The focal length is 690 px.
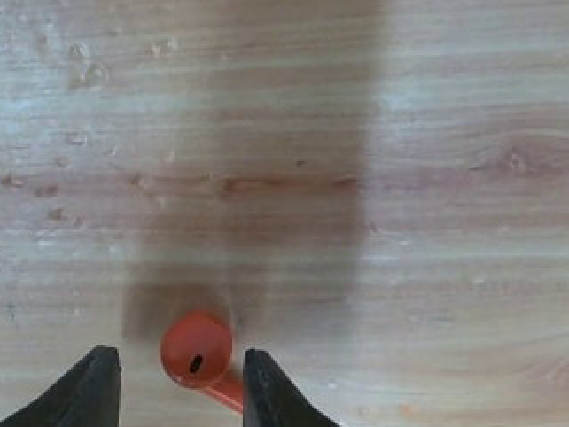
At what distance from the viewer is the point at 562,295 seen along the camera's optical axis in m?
0.152

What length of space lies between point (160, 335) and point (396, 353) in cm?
5.4

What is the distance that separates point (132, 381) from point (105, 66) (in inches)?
2.98

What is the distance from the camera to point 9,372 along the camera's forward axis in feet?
0.521

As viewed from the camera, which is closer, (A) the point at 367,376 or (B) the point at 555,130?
(B) the point at 555,130

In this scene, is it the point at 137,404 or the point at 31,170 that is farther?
the point at 137,404

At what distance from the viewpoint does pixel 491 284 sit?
15.0 centimetres

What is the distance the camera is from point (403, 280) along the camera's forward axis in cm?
14.9

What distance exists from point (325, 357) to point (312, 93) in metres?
0.062

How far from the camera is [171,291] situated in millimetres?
149

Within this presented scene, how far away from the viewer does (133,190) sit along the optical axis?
5.42 inches

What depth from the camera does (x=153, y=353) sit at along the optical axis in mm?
157

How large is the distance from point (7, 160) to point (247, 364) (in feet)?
0.205

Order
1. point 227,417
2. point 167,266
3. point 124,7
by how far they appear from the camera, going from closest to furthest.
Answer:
point 124,7 < point 167,266 < point 227,417

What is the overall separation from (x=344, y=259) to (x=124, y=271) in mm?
47

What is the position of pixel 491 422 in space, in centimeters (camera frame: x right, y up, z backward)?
(5.0, -5.1, -16.9)

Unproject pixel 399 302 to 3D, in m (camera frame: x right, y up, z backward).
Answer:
(0.025, -0.019, -0.152)

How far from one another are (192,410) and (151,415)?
0.034ft

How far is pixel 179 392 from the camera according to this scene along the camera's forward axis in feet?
0.533

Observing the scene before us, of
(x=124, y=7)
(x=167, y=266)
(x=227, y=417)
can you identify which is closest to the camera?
(x=124, y=7)

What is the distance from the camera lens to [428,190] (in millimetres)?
139

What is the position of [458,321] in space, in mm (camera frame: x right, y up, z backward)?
(38, -24, -154)

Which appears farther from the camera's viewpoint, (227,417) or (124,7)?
(227,417)
